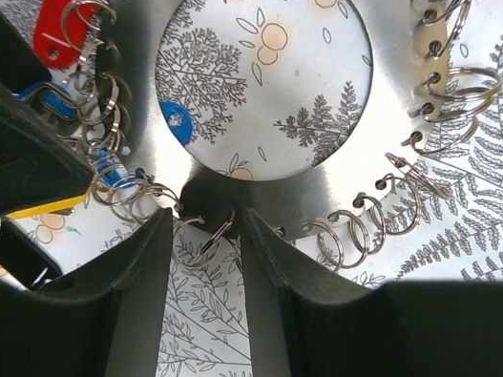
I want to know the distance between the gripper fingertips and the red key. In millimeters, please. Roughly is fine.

~100 millimetres.

